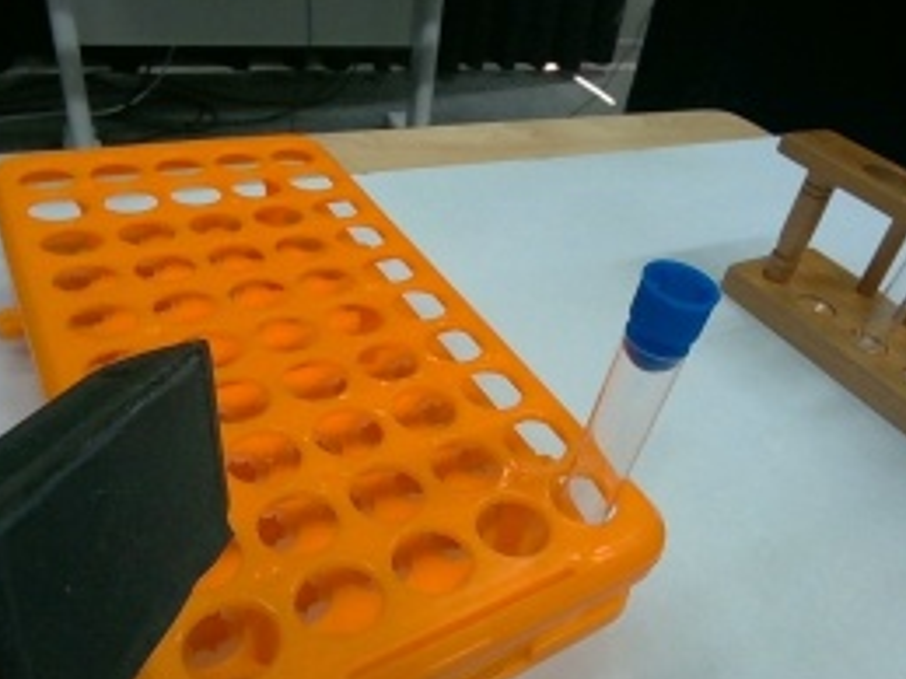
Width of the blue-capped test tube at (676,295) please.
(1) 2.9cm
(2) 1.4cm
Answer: 2
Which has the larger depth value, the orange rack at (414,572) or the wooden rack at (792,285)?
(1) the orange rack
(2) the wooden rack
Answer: 2
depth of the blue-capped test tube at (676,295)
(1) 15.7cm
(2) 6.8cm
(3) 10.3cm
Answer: 1
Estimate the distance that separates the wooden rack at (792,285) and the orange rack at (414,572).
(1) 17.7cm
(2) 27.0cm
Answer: 2
